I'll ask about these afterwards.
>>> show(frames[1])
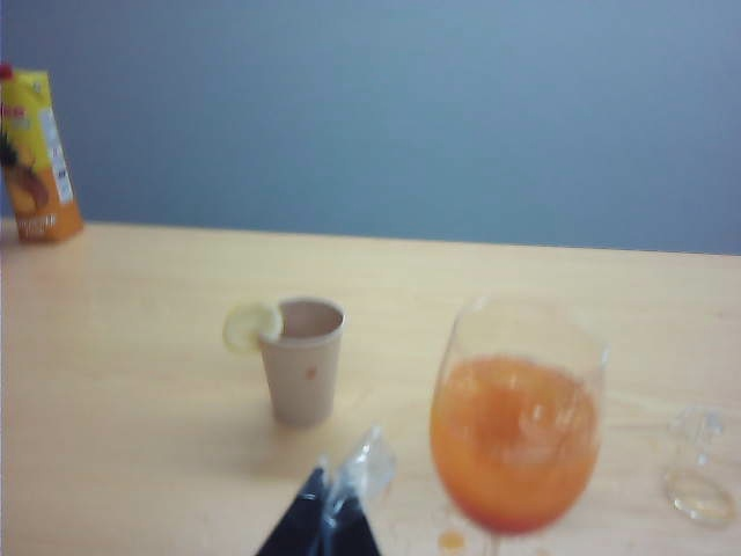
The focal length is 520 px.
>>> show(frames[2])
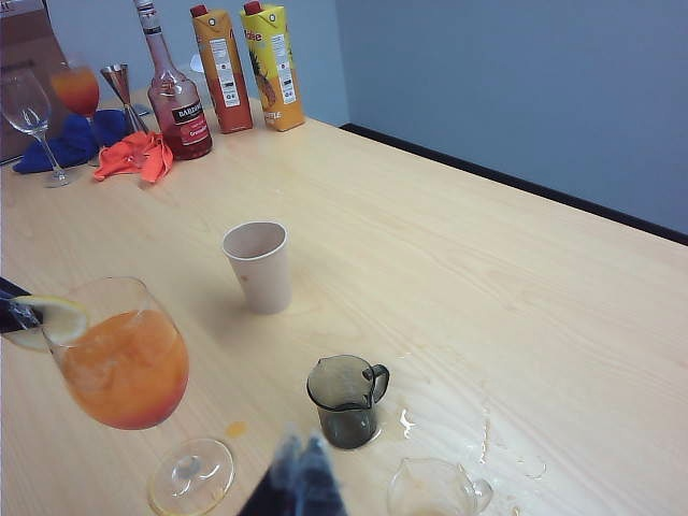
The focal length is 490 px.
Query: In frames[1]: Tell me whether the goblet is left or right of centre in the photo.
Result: right
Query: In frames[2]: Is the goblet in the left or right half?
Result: left
